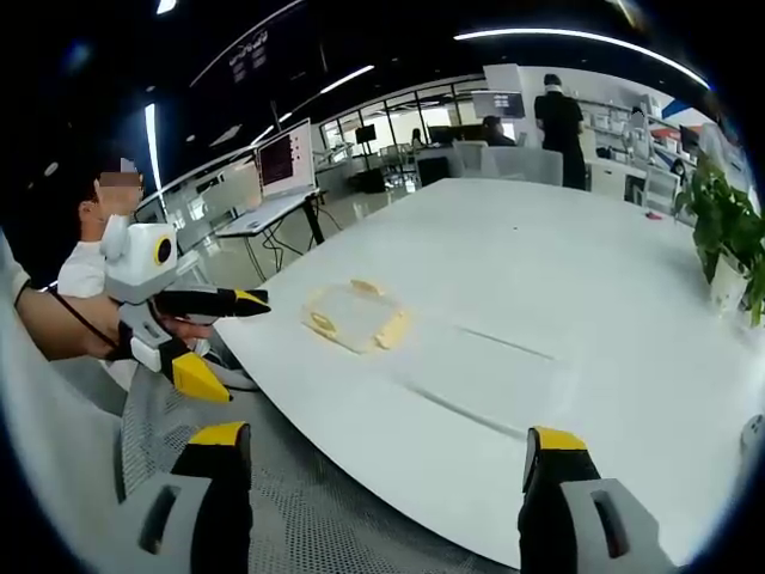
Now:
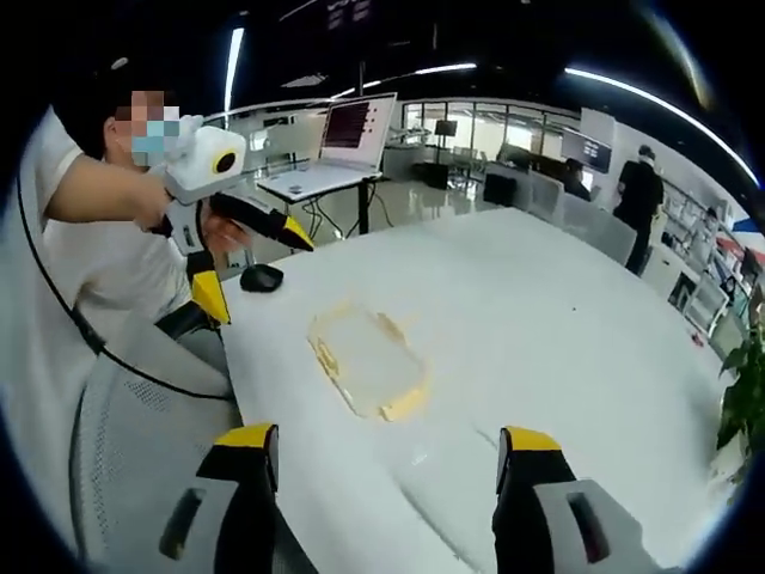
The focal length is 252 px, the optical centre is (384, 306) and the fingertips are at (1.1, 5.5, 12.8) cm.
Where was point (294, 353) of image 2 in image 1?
[294, 336]
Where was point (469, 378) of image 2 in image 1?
[440, 299]
